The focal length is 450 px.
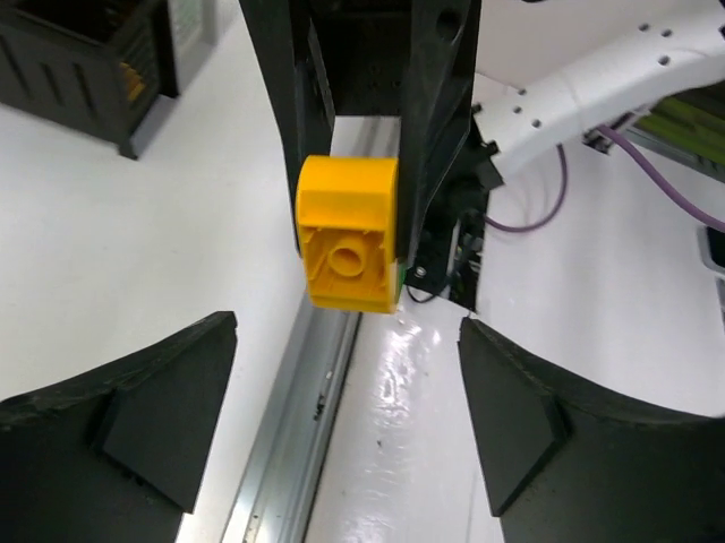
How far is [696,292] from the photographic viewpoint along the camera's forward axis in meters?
0.632

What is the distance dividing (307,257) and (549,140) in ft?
1.084

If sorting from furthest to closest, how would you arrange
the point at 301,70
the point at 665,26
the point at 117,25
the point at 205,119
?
the point at 205,119 → the point at 117,25 → the point at 665,26 → the point at 301,70

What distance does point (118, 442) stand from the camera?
0.080 metres

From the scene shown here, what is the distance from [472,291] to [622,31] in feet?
1.337

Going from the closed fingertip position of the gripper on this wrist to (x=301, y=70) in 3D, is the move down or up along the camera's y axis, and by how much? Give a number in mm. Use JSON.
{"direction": "up", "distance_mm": 86}

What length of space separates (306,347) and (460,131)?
30.8 cm

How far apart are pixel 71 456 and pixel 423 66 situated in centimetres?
13.5

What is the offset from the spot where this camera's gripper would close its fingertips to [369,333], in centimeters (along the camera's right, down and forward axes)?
(1.4, 4.3, 31.5)

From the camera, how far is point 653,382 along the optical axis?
1.786 ft

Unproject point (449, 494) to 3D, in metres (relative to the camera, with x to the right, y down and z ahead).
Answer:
(0.083, 0.210, 0.423)

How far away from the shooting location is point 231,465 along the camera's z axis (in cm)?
38.2

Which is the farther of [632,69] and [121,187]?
[121,187]

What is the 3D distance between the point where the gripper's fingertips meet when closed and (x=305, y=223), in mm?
37

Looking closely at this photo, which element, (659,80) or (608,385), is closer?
(659,80)

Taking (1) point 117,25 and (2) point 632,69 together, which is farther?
(1) point 117,25

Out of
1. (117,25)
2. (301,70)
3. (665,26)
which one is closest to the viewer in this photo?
(301,70)

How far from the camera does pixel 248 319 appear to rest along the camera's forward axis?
0.438m

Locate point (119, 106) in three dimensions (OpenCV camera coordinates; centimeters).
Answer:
(-22.5, -15.6, 40.7)

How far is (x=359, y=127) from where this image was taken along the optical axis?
58.5 cm

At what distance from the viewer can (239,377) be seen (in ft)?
1.356

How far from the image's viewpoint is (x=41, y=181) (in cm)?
43.6

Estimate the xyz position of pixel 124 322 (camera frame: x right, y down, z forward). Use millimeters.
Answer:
(-218, 43, 404)

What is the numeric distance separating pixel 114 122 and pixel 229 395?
0.285 m

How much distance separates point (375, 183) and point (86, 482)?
109 millimetres

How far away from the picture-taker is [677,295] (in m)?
0.619

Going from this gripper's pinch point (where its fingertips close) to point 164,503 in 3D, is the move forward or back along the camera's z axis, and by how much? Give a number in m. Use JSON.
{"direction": "back", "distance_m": 0.051}
